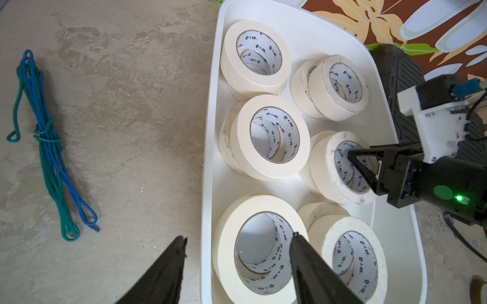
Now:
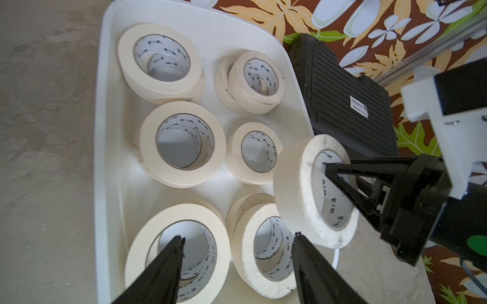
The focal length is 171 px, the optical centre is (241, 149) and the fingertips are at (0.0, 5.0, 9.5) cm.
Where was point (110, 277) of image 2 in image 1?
[211, 250]
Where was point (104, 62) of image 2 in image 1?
[218, 50]
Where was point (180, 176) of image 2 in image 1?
[267, 167]
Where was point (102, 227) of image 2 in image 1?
[210, 200]
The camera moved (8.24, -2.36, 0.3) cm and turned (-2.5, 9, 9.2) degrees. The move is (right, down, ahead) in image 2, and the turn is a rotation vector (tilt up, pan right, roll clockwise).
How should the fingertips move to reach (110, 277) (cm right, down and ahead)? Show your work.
Match in image 1: (211, 250)
Lens distortion: small
Corrected for the turn = (211, 250) rotated by (2.5, -9, -9.2) degrees = (200, 249)
Disparity in x = 200 − 110 = 90 px
Pixels from centre = 200 − 241 = -41 px
Depth = (focal length × move right − pixels from centre × move ahead) ÷ disparity = (171 × 8.24 − (-41) × 0.3) ÷ 90 = (1409.04 − (-12.3)) ÷ 90 = 1421.34 ÷ 90 = 15.8 cm
Right of the camera ≈ -12.1 cm
Down from the camera ≈ 11.2 cm
From the fingertips = (right, down, depth) − fingertips = (-12.1, 11.2, 15.8) − (0.0, 5.0, 9.5) = (-12.1, 6.2, 6.3) cm
Between the fingers? no
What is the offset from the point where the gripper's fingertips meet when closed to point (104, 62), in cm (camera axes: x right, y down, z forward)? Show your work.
Match in image 1: (218, 50)
Lens distortion: small
Corrected for the turn = (218, 50) rotated by (2.5, -9, -9.2) degrees = (171, 43)
Disparity in x = 171 − 104 = 67 px
Pixels from centre = 171 − 241 = -70 px
Depth = (focal length × move right − pixels from centre × move ahead) ÷ disparity = (171 × 8.24 − (-70) × 0.3) ÷ 67 = (1409.04 − (-21)) ÷ 67 = 1430.04 ÷ 67 = 21.3 cm
Right of the camera ≈ -17.1 cm
Down from the camera ≈ -10.2 cm
From the fingertips = (right, down, depth) − fingertips = (-17.1, -10.2, 21.3) − (0.0, 5.0, 9.5) = (-17.1, -15.2, 11.8) cm
Between the fingers? no
